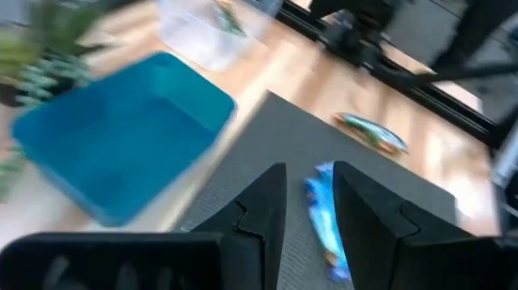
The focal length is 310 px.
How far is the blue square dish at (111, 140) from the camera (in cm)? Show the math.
Actual size ≈ 13.3 cm
Edge pixels: (89, 84), (175, 177)
Size in pixels = √((175 - 89)² + (177 - 84)²) = 127 px
Depth = focal length × actual size / size in pixels = 310 × 13.3 / 127 = 32.5 cm
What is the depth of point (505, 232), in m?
0.496
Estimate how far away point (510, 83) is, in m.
3.017
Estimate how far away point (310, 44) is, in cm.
65.1
